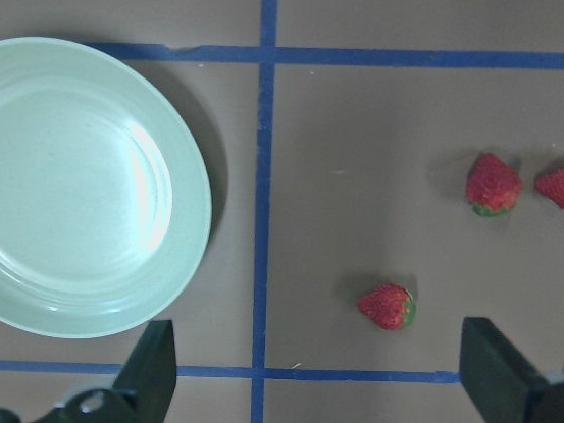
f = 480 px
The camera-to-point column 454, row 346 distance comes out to 14.1 inches.
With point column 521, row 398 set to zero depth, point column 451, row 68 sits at 7.3 inches.
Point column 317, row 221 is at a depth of 12.9 inches.
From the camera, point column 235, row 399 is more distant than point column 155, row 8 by 3.6 inches.
